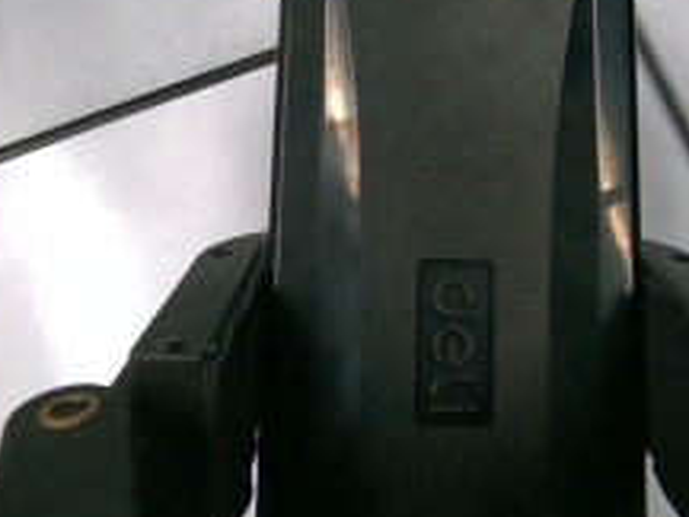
Question: how far away is the black box at x=448, y=218 from the camera in this shot
Options: 8.1 cm | 12.6 cm
Answer: 8.1 cm

Question: Estimate the distance between the camera and point x=550, y=11.
Options: 8.2 cm | 4.6 cm
Answer: 8.2 cm

Question: Find the distance between point x=339, y=65 and the camera.
Options: 8.3 cm | 20.4 cm | 13.0 cm | 5.3 cm
Answer: 8.3 cm

Question: I want to know how far point x=470, y=422 is from the black box at x=448, y=218.
Options: 2.3 cm | 4.1 cm | 7.1 cm | 12.5 cm
Answer: 2.3 cm

Question: Measure the straight-line distance from point x=301, y=333 to point x=339, y=65.
Options: 1.6 cm | 0.8 cm | 3.2 cm
Answer: 3.2 cm

